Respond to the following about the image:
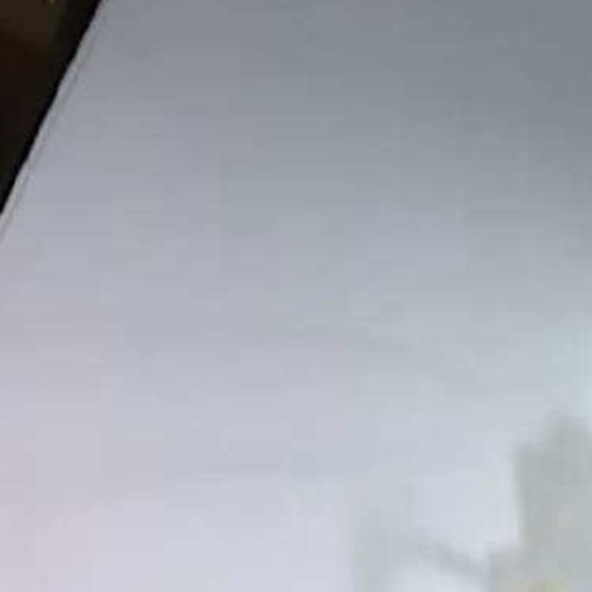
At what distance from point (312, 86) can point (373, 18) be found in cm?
4.7

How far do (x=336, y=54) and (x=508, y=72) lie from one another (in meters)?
0.084

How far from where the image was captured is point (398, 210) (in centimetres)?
65.9

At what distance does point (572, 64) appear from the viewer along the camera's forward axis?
0.601 m

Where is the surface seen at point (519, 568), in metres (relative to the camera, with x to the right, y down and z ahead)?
(0.064, 0.079, 0.372)

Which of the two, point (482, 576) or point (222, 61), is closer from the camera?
point (482, 576)

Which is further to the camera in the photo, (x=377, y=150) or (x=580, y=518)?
(x=377, y=150)

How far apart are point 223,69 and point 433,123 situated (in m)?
0.110

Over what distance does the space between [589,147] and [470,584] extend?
311 millimetres

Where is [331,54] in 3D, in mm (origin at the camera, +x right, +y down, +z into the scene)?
(18, -121, 612)

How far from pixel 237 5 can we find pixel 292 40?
0.105ft

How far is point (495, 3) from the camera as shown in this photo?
58.5cm

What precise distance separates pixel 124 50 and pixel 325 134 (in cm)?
11.3

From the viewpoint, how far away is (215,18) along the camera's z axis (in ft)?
1.974

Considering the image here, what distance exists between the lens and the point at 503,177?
64.0cm

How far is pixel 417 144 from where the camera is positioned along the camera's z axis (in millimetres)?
636

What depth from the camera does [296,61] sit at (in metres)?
0.613

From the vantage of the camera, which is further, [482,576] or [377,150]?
[377,150]

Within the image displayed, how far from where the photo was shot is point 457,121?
625mm

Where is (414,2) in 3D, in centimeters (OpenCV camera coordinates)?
(5.7, -14.2, 59.2)

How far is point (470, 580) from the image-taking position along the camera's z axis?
0.370 meters
